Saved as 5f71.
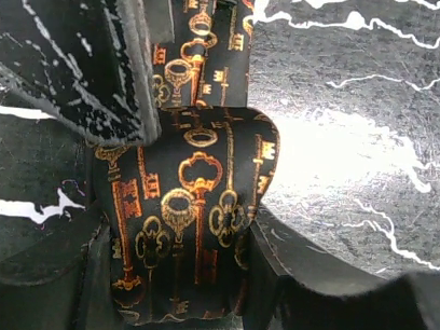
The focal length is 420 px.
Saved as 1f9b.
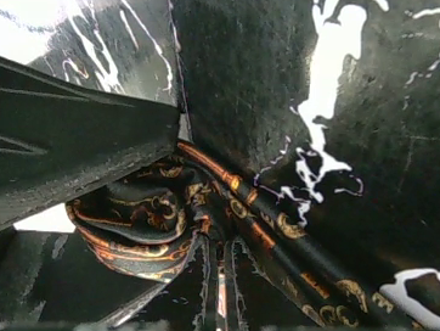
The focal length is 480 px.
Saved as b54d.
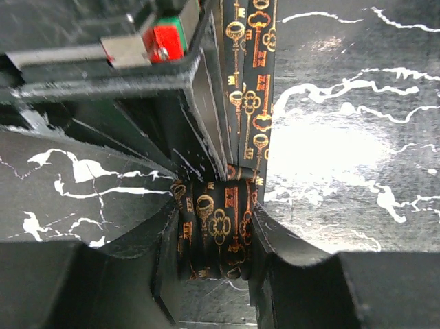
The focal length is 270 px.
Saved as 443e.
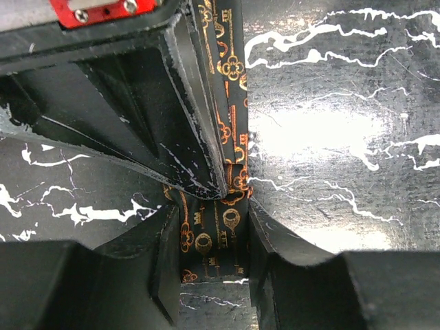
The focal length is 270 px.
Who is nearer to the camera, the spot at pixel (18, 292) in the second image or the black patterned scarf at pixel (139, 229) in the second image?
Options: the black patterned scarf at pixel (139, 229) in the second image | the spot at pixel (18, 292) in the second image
the black patterned scarf at pixel (139, 229) in the second image
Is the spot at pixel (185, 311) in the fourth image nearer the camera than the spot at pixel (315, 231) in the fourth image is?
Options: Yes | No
Yes
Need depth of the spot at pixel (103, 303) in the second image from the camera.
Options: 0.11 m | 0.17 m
0.17 m
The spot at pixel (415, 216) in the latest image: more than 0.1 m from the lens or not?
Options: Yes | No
Yes
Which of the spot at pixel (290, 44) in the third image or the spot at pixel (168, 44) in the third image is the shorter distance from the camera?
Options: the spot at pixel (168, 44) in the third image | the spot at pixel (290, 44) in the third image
the spot at pixel (168, 44) in the third image
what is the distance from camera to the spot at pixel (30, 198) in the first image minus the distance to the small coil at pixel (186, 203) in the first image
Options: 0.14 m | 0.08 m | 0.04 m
0.04 m
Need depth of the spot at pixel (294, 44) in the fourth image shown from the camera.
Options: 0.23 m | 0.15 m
0.15 m
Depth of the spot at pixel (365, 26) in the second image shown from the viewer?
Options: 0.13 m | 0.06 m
0.06 m
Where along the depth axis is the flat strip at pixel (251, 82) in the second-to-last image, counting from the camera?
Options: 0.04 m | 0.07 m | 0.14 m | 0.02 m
0.14 m
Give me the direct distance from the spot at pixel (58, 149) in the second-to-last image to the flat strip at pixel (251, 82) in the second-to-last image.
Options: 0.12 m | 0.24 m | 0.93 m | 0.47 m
0.12 m
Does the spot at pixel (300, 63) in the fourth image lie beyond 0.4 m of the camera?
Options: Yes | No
No
